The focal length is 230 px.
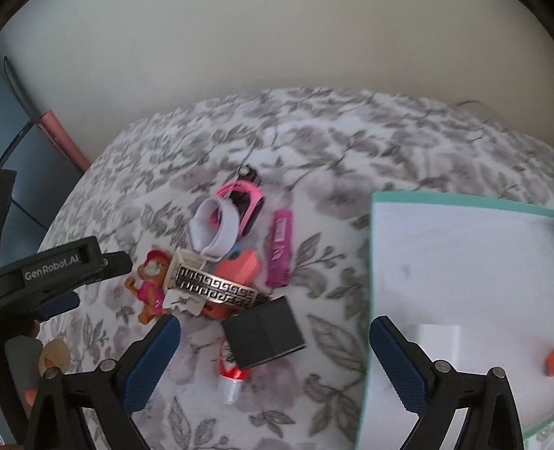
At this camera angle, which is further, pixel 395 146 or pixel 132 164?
pixel 132 164

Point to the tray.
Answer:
(373,269)

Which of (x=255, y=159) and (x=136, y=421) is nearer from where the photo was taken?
(x=136, y=421)

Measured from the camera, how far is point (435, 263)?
0.559 feet

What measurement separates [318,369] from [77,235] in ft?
1.684

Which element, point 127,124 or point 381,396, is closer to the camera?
point 381,396

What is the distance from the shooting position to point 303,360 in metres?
0.159

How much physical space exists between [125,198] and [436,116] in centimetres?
56.0

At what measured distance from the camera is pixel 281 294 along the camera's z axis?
0.196 meters

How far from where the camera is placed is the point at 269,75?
0.446 m

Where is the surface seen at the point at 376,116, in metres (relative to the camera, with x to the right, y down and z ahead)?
(0.152, -0.171, 0.310)

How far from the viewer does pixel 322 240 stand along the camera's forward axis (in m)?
0.217

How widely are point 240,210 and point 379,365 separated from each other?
18.8 cm

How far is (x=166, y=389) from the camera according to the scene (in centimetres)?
16.2

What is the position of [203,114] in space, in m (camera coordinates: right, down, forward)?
(-0.162, -0.251, 0.466)

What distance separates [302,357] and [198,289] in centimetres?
9.7

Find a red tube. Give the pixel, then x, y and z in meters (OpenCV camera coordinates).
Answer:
(231,378), at (-0.035, 0.116, 0.148)

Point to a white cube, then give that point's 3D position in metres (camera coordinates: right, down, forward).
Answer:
(435, 345), at (0.108, 0.077, 0.114)

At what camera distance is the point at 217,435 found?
13.1 cm

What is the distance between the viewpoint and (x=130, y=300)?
0.757ft
